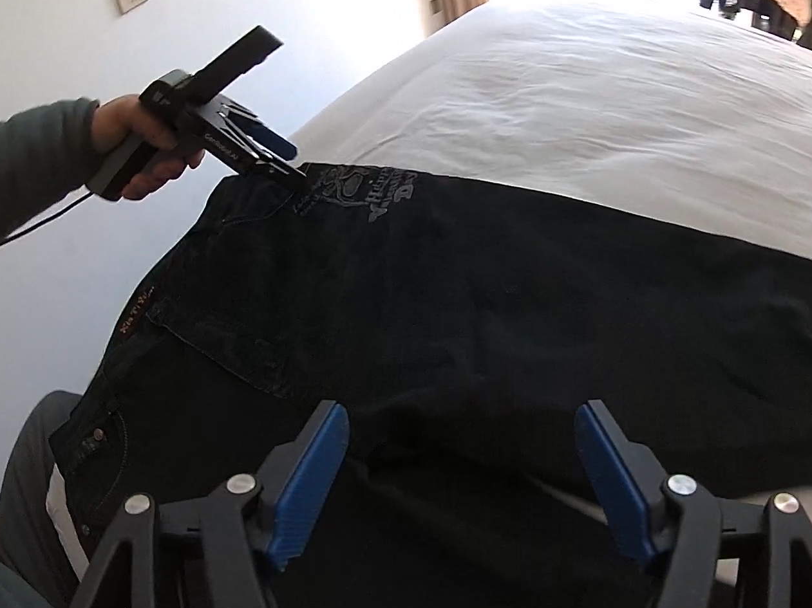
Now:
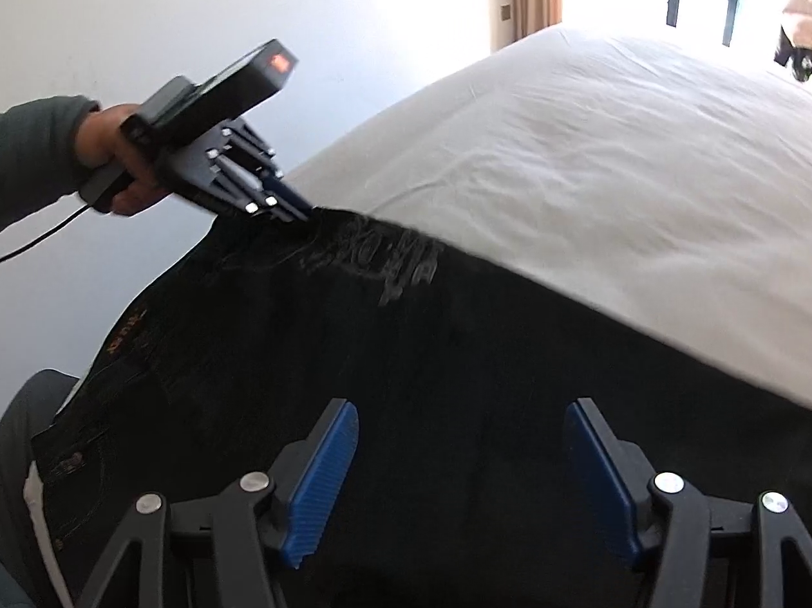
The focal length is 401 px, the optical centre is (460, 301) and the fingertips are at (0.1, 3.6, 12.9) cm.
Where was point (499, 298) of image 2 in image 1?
[469, 200]
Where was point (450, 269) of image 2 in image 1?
[425, 187]
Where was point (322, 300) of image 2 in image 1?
[318, 230]
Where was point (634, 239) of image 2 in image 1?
[577, 149]
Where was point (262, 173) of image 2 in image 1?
[257, 132]
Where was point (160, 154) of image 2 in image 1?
[183, 110]
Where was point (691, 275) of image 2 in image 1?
[632, 166]
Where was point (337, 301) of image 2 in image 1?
[331, 228]
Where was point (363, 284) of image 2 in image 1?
[352, 209]
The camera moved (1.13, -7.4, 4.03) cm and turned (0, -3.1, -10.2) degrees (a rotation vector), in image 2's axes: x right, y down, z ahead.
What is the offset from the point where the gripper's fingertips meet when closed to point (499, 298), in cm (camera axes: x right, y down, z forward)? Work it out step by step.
Match in image 1: (469, 200)
Lens distortion: small
With the camera's turn undone = (469, 200) rotated by (0, 3.1, 10.2) degrees = (508, 205)
Shift in y = 205 - 298 = -93 px
Pixels from centre = 205 - 301 = -96 px
Depth = (focal length * move down - pixels from centre * move ahead) / shift = (401 * (-7.4) - (-96) * 4.03) / (-93) = (-2967.4 - (-386.88)) / (-93) = -2580.52 / (-93) = 27.7 cm
Right of the camera = (x - centre x) * depth / focal length = (499 - 460) * 27.7 / 401 = 2.7 cm
Down from the camera = (y - centre y) * depth / focal length = (298 - 301) * 27.7 / 401 = -0.2 cm
Offset = (right, down, depth) - fingertips = (2.7, -0.2, 27.7) - (0.1, 3.6, 12.9) = (2.6, -3.8, 14.8) cm
Between the fingers? no
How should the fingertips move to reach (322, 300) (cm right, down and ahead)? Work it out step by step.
Match in image 1: (318, 230)
Lens distortion: too large to triangulate
Estimated depth ≈ 26.4 cm
Right of the camera ≈ -9.5 cm
Down from the camera ≈ 0.0 cm
Offset = (right, down, depth) - fingertips = (-9.5, 0.0, 26.4) - (0.1, 3.6, 12.9) = (-9.6, -3.6, 13.5) cm
Between the fingers? no
